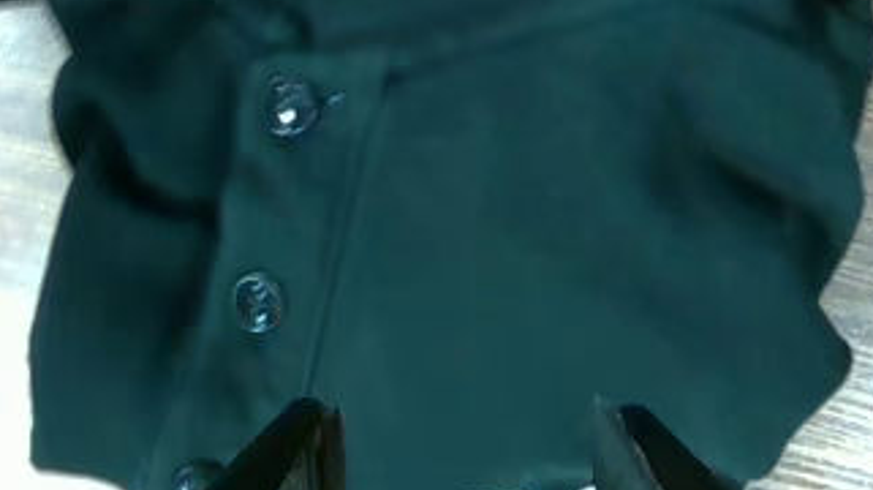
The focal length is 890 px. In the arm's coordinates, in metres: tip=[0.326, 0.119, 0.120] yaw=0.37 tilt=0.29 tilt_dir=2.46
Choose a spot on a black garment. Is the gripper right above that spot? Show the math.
Black garment: pixel (466, 200)
Going straight down, the gripper lands at: (535, 206)
Gap right in the image ≈ -0.014 m
Gap up in the image ≈ 0.001 m
Image right, in the arm's axes = (cos(yaw), sin(yaw)) = (cos(0.37), sin(0.37)) = (0.932, 0.362)
Image up, in the arm's axes = (-sin(yaw), cos(yaw)) = (-0.362, 0.932)
Move = gap right × image right + gap up × image up = -0.014 × (0.932, 0.362) + 0.001 × (-0.362, 0.932) = (-0.013, -0.004) m
Goal = tip + move = (0.326, 0.119) + (-0.013, -0.004) = (0.313, 0.115) m
Distance to move = √((-0.013)² + (-0.004)²) = 0.014 m
Lined up (within 0.02 m)? 0.014 < 0.02, so yes
